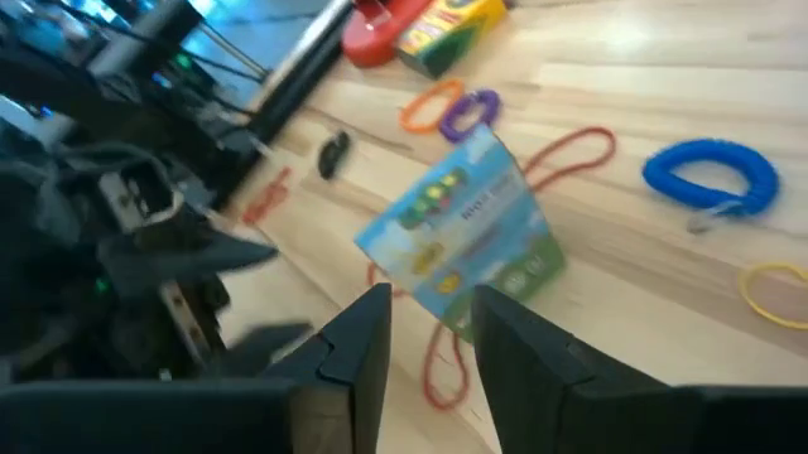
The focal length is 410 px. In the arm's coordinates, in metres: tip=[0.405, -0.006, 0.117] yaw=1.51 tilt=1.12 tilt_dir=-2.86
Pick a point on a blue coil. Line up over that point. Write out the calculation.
Blue coil: pixel (734, 155)
Where the gripper would land: (578, 404)
Offset right in the picture ~ 0.105 m
Offset up in the picture ~ 0.102 m
Picture right, in the arm's axes = (cos(yaw), sin(yaw)) = (cos(1.51), sin(1.51)) = (0.061, 0.998)
Picture up, in the arm's axes = (-sin(yaw), cos(yaw)) = (-0.998, 0.061)
Move = offset right * picture right + offset up * picture up = 0.105 * (0.061, 0.998) + 0.102 * (-0.998, 0.061) = (-0.095, 0.111) m
Goal = tip + move = (0.405, -0.006) + (-0.095, 0.111) = (0.310, 0.105) m
Distance to move = sqrt((-0.095)**2 + 0.111**2) = 0.146 m
Lined up before moving (within 0.02 m)? 0.146 >= 0.02, so no
